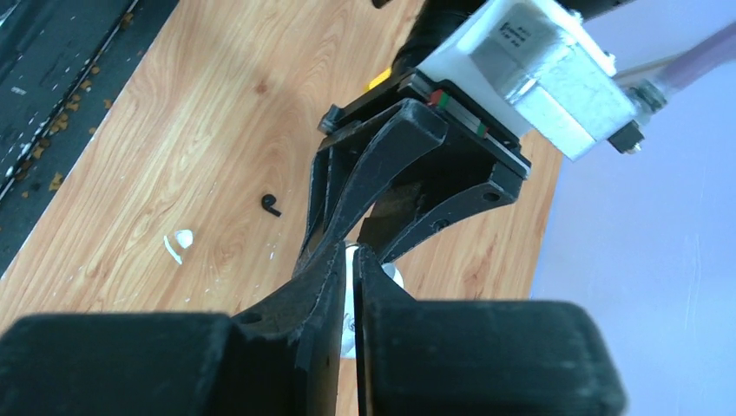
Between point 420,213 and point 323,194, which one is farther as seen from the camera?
point 323,194

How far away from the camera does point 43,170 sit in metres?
0.34

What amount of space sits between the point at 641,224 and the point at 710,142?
160 mm

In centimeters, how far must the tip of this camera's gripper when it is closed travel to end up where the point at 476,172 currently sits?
7.0

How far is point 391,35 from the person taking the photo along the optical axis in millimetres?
552

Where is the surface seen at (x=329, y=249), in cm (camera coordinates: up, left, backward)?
(-1.6, 1.3, -13.6)

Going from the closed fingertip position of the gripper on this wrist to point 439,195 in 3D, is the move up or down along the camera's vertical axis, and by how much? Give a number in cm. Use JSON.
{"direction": "up", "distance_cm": 2.3}

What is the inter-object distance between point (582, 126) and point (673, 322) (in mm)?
577

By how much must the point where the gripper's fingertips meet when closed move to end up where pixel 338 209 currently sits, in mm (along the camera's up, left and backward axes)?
(16, 7, -37)

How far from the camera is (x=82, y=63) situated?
35.1 cm

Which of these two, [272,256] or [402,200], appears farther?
[272,256]

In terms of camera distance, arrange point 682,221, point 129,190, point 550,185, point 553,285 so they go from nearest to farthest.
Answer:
1. point 129,190
2. point 682,221
3. point 553,285
4. point 550,185

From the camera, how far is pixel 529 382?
3.0 centimetres

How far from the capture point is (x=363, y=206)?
0.608 feet

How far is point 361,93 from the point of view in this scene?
0.52 metres

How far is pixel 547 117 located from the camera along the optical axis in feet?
0.37

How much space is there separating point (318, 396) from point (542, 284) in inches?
28.14

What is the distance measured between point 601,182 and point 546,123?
698 millimetres

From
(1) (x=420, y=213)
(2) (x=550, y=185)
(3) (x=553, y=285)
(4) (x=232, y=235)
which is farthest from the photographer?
(2) (x=550, y=185)

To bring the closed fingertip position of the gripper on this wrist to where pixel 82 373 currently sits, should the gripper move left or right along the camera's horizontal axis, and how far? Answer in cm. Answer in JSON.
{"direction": "left", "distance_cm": 1.8}

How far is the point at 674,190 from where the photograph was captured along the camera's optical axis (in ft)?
1.93

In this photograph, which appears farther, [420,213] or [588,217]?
[588,217]

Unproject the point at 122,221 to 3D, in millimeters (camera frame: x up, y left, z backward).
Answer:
(-15, 237, -363)

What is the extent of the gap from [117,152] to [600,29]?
30.81 inches

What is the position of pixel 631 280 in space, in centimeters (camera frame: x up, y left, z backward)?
(-11.8, -42.1, -58.1)

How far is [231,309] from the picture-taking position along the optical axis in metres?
0.41

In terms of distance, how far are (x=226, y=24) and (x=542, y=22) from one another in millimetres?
404
